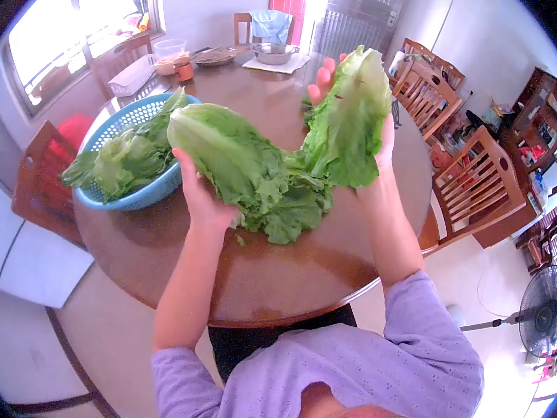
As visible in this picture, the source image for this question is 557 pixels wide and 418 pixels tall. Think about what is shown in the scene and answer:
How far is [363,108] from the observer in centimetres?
21.6

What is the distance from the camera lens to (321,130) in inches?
9.23

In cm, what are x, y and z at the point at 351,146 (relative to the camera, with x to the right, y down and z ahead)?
(8.5, -7.4, 23.3)

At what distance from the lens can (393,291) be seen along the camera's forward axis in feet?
0.94

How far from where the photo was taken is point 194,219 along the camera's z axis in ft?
0.90

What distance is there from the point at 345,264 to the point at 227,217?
0.23m

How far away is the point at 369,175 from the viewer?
23.1cm

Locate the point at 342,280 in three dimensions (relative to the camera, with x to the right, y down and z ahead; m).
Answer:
(0.123, 0.135, 0.378)

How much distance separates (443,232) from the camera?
79.9 centimetres

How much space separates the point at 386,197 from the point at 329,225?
0.15 metres

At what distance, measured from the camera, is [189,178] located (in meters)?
0.26

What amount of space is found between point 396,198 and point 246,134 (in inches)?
8.59

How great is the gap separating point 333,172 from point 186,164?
184 mm

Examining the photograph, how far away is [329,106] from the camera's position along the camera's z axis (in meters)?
0.23

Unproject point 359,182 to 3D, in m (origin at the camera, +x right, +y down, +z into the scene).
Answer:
(0.094, -0.032, 0.237)

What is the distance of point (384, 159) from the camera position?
238mm
